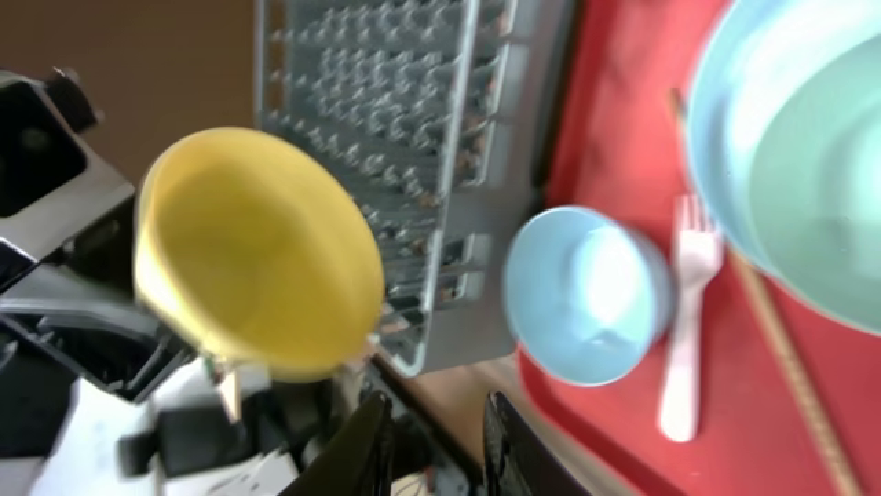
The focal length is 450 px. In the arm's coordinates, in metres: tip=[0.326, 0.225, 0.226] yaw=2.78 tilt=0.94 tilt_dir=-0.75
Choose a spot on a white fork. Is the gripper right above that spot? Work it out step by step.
White fork: pixel (698, 248)
Going straight down, the gripper lands at: (781, 279)
Offset right in the picture ≈ -0.041 m
Offset up in the picture ≈ 0.013 m
Picture right, in the arm's axes = (cos(yaw), sin(yaw)) = (cos(2.78), sin(2.78)) = (-0.935, 0.354)
Picture up, in the arm's axes = (-sin(yaw), cos(yaw)) = (-0.354, -0.935)
Move = offset right · picture right + offset up · picture up = -0.041 · (-0.935, 0.354) + 0.013 · (-0.354, -0.935) = (0.034, -0.027) m
Goal = tip + move = (0.326, 0.225) + (0.034, -0.027) = (0.360, 0.198) m
Distance to move = √(0.034² + (-0.027)²) = 0.043 m
Lined up (within 0.02 m)? 0.043 ≥ 0.02, so no
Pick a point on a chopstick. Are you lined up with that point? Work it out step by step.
Chopstick: pixel (828, 445)
Going straight down, the gripper lands at: (781, 279)
Offset right in the picture ≈ 0.026 m
Offset up in the picture ≈ -0.082 m
Picture right, in the arm's axes = (cos(yaw), sin(yaw)) = (cos(2.78), sin(2.78)) = (-0.935, 0.354)
Picture up, in the arm's axes = (-sin(yaw), cos(yaw)) = (-0.354, -0.935)
Move = offset right · picture right + offset up · picture up = 0.026 · (-0.935, 0.354) + (-0.082) · (-0.354, -0.935) = (0.005, 0.086) m
Goal = tip + move = (0.326, 0.225) + (0.005, 0.086) = (0.331, 0.311) m
Distance to move = √(0.005² + 0.086²) = 0.086 m
Lined up (within 0.02 m)? 0.086 ≥ 0.02, so no
